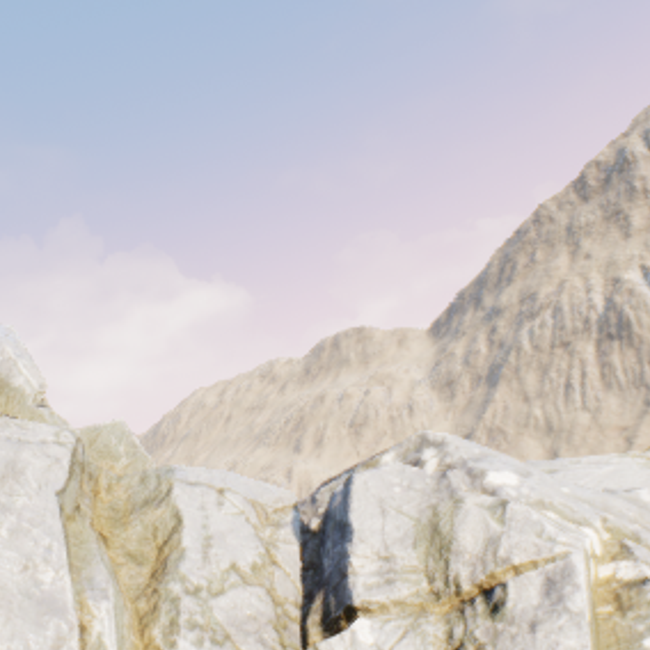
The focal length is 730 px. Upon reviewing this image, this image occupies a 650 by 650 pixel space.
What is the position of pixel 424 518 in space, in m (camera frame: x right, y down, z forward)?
(1.62, 3.46, 14.19)

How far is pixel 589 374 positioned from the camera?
75634mm

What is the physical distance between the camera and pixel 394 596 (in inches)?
509

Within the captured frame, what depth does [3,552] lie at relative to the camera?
10.5 m

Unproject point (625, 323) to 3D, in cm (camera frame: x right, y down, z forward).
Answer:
(2738, -44, 7641)

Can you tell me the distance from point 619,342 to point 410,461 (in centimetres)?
6506

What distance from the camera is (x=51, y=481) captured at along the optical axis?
12.7 meters

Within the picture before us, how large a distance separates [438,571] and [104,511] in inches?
252

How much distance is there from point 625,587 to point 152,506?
8.30 m

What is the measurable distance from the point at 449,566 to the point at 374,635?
5.79ft

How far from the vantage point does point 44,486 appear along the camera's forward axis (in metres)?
12.5

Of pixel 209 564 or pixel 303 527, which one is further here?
pixel 303 527

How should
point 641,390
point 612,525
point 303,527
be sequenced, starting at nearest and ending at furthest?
point 612,525 → point 303,527 → point 641,390

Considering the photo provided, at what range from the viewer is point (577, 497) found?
49.3ft

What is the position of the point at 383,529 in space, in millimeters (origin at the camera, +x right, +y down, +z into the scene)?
(883, 3656, 13980)

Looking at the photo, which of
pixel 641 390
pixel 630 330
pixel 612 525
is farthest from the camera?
pixel 630 330

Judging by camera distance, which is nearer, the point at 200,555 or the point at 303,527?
the point at 200,555

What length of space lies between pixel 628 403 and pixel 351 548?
61267 millimetres

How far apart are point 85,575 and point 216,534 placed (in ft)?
10.7

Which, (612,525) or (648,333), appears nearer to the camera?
(612,525)

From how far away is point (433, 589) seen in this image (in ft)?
42.7

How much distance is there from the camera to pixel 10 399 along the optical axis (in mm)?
14567

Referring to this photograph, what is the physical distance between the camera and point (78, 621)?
10443 mm
